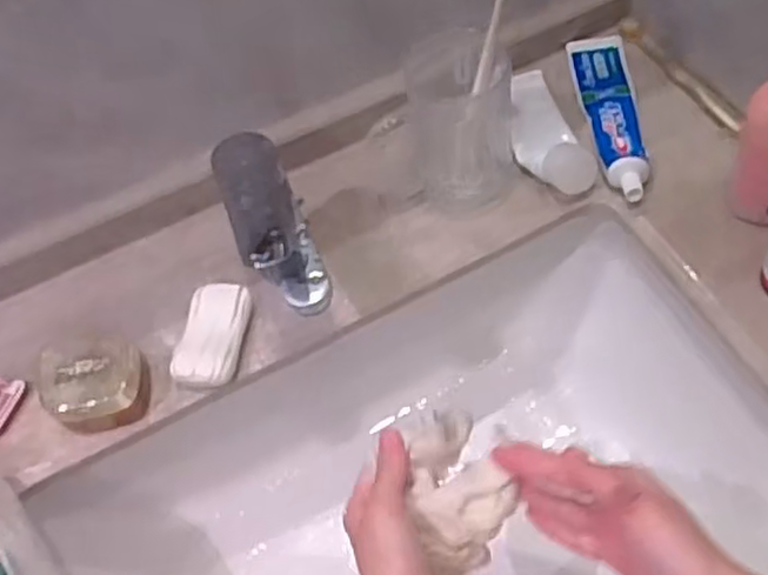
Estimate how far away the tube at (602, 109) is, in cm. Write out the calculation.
Edges: (591, 37), (634, 203)
True size ≈ 15.0 cm
Apparent size = √((634 - 591)² + (203 - 37)²) = 171 px
Focal length ≈ 820 px
Distance = focal length × true size / apparent size = 820 × 15.0 / 171 = 71.9 cm
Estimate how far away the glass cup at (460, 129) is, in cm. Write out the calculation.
Edges: (457, 27), (465, 210)
True size ≈ 14.5 cm
Apparent size = √((465 - 457)² + (210 - 27)²) = 183 px
Distance = focal length × true size / apparent size = 820 × 14.5 / 183 = 65.0 cm
